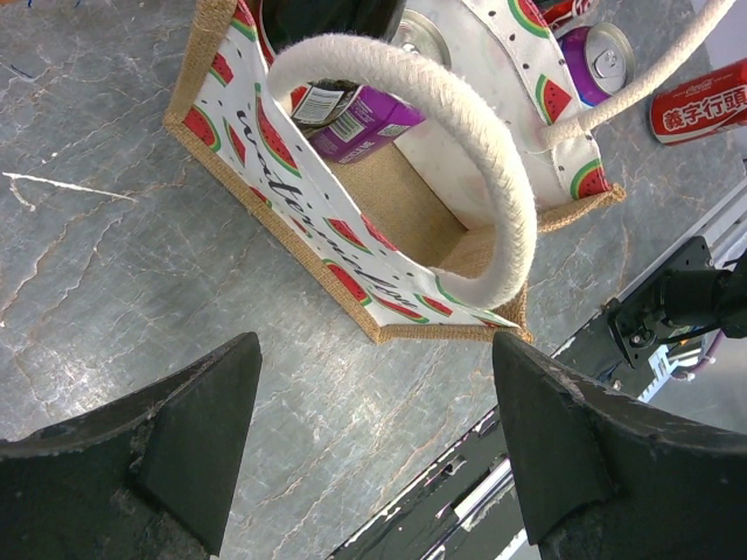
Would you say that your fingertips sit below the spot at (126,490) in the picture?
no

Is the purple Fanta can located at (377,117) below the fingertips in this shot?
no

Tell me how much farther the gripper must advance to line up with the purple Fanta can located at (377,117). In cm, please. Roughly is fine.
16

